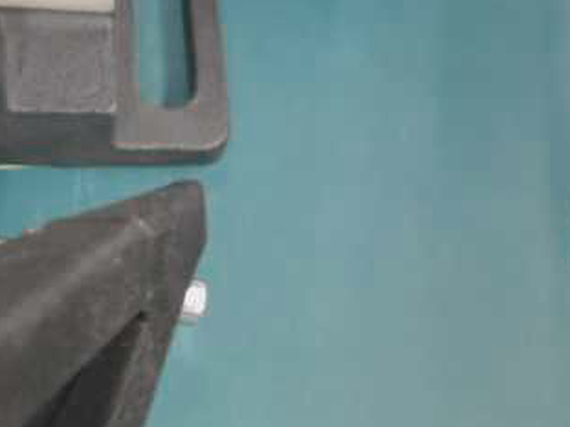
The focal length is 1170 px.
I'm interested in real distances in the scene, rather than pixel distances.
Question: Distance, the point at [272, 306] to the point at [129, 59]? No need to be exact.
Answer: 3 inches

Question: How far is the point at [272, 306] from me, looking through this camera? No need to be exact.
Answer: 13 inches

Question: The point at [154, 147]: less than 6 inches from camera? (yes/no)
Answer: no

